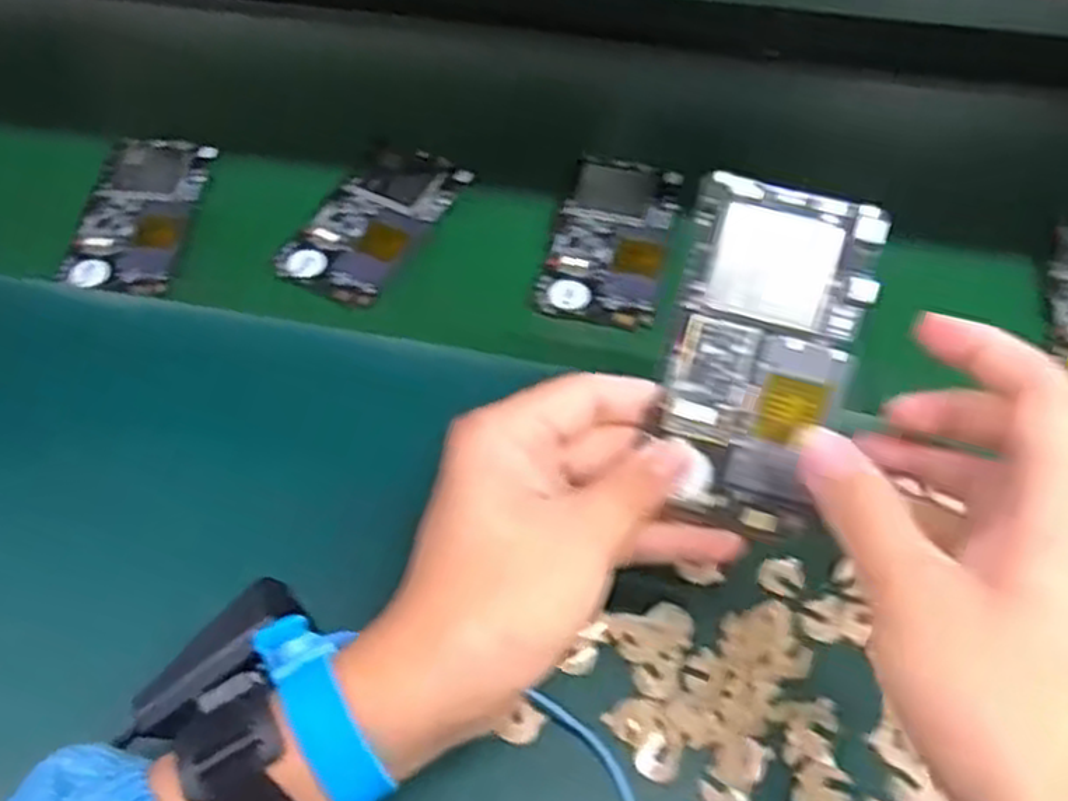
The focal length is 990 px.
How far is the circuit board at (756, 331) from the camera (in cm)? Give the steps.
Endpoints: (798, 189), (730, 529)
Physical size ~ 12.9 cm
Size in pixels = sqrt((798 - 730)**2 + (529 - 189)**2) = 347 px
Distance from the camera = focal length * physical size / size in pixels = 990 * 12.9 / 347 = 36.8 cm
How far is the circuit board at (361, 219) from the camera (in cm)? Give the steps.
Endpoints: (429, 154), (314, 292)
Physical size ~ 10.4 cm
Size in pixels = sqrt((429 - 314)**2 + (292 - 154)**2) = 180 px
Distance from the camera = focal length * physical size / size in pixels = 990 * 10.4 / 180 = 57.2 cm
